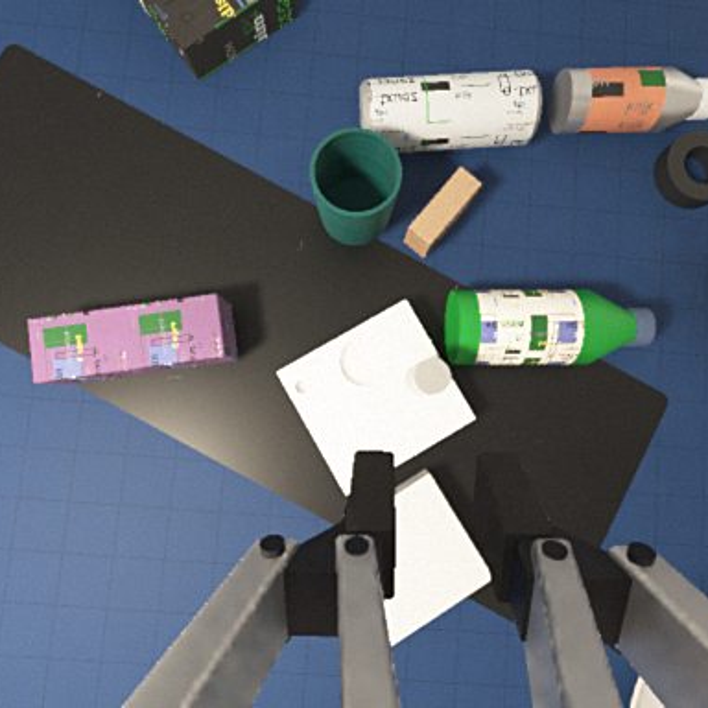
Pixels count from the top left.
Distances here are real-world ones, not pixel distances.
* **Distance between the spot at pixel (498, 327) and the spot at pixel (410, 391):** 8 centimetres
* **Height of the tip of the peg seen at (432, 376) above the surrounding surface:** 6 centimetres
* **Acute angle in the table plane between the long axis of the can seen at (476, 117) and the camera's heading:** 81 degrees
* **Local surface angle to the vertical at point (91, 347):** 90 degrees
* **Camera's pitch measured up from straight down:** 5 degrees
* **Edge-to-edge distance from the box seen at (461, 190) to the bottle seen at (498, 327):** 4 centimetres
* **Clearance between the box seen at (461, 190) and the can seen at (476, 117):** 2 centimetres
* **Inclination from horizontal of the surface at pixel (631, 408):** 0 degrees
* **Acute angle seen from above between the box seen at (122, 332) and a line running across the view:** 8 degrees
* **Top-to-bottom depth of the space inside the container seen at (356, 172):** 7 centimetres
